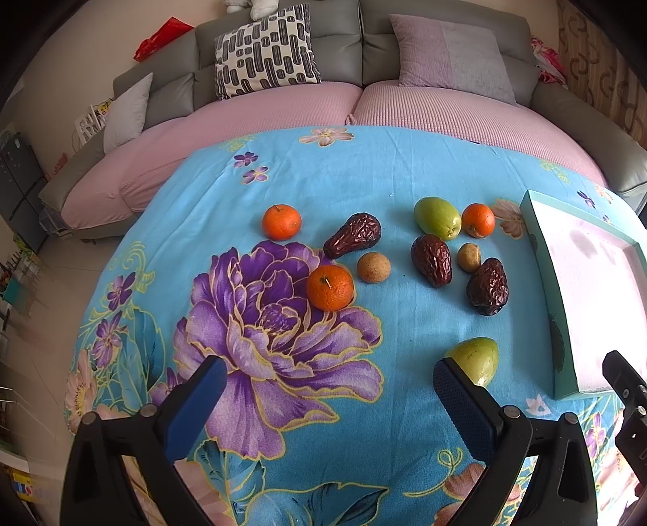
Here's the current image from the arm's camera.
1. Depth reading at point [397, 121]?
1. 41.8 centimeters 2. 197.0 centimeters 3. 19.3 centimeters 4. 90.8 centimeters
1.
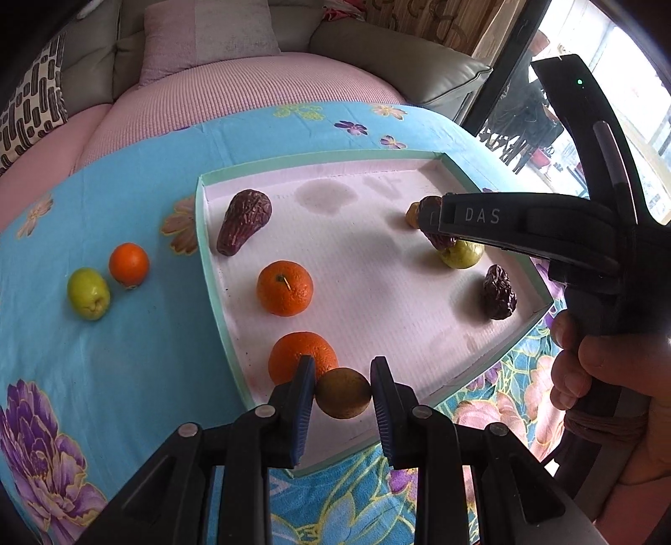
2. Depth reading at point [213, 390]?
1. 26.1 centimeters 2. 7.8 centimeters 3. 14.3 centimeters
3.
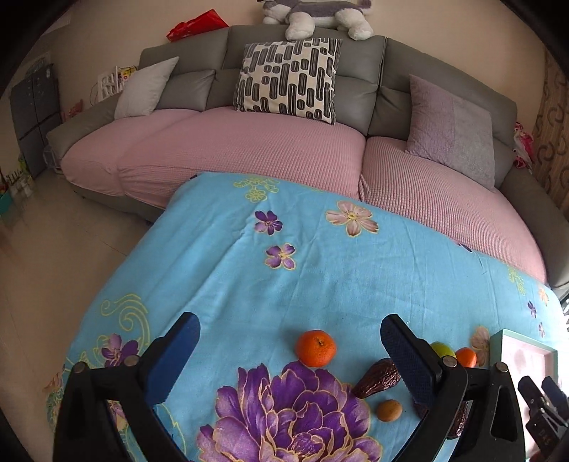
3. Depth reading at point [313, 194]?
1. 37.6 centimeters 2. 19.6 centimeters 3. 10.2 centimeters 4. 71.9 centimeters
1.
